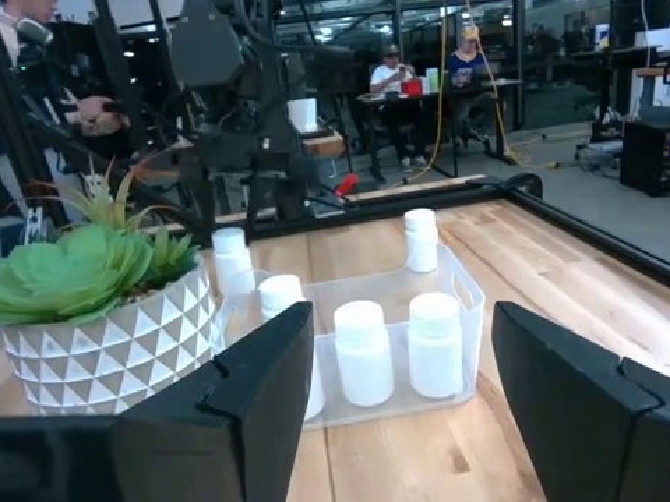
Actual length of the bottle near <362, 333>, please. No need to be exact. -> The actual length of the bottle near <362, 333> is close to 76 mm.
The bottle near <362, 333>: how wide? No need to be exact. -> Measured across, the bottle near <362, 333> comes to 37 mm.
